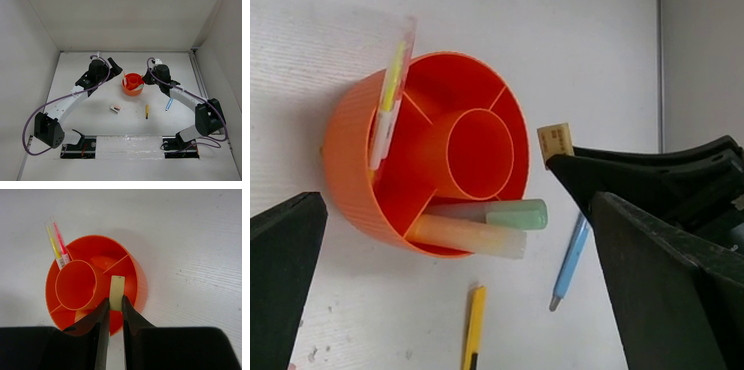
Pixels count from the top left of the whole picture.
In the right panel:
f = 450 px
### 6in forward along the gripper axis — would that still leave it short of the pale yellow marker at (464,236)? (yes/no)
no

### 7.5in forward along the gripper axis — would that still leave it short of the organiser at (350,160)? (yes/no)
no

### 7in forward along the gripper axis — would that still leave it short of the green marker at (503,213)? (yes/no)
no

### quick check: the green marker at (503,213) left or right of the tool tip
right

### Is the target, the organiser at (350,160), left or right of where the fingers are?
left

